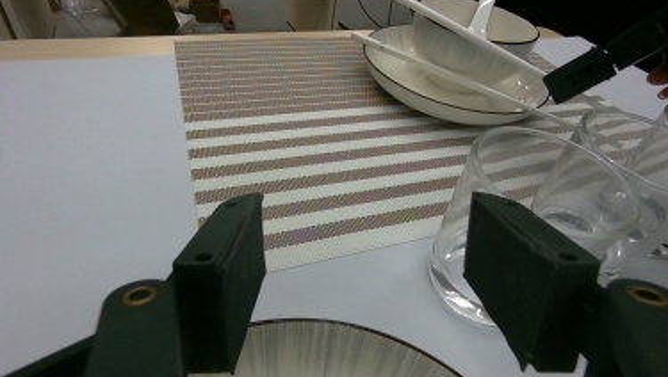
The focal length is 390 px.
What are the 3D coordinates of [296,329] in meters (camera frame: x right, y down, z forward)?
(-0.015, 0.055, 0.150)

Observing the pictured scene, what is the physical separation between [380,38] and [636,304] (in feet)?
1.25

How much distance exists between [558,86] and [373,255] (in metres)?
0.18

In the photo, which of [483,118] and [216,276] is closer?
[216,276]

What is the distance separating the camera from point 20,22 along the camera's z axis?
1.33 m

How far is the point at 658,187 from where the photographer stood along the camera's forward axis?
18.0 cm

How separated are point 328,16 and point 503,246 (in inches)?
71.33

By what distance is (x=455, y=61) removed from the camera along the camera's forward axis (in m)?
0.34

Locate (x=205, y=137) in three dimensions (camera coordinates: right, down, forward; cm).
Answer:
(-9.6, -3.8, 29.0)

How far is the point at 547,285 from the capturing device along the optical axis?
71 mm

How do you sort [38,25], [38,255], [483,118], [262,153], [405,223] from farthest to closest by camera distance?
[38,25] → [483,118] → [262,153] → [405,223] → [38,255]

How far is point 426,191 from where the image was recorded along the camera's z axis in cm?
28.1

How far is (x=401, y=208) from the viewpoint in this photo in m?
0.26

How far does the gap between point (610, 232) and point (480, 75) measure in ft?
0.73

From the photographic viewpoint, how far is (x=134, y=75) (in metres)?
0.34

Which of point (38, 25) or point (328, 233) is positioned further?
point (38, 25)

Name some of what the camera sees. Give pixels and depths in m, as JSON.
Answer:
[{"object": "dark-rimmed plate", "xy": [341, 360], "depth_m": 0.153}]

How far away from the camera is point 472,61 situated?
1.081ft
